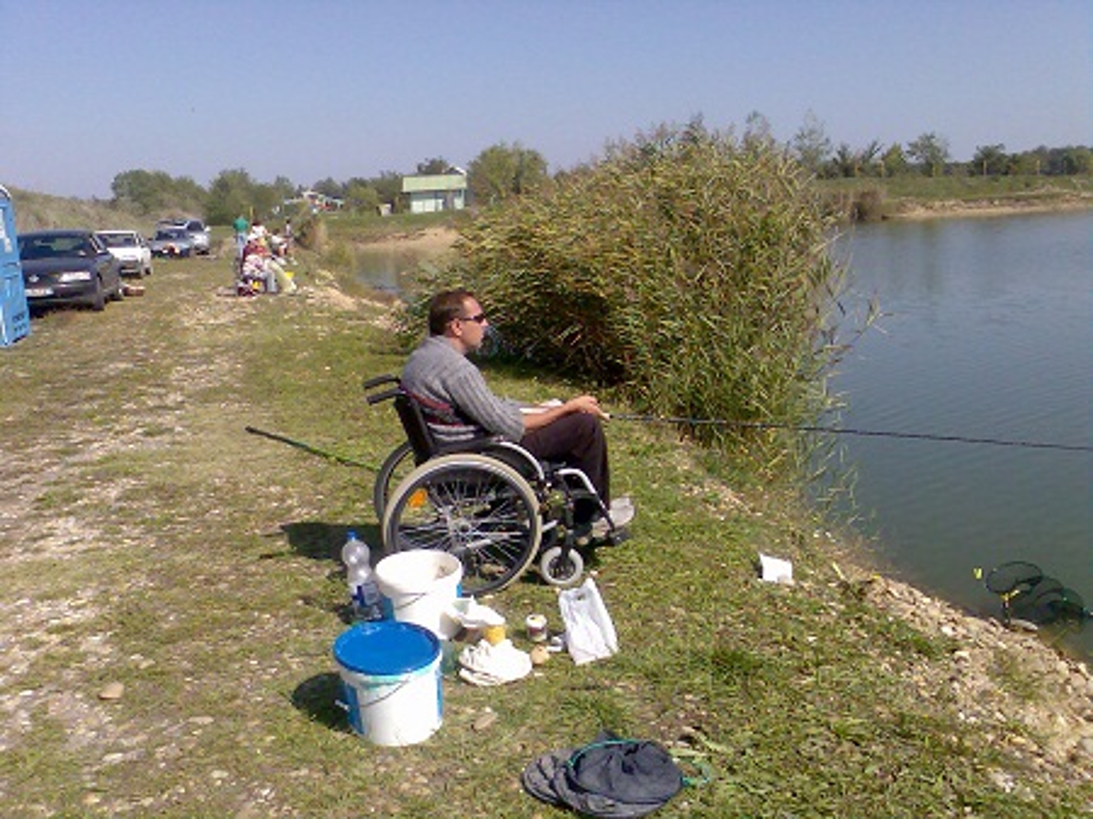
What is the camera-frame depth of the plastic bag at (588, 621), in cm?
435.9
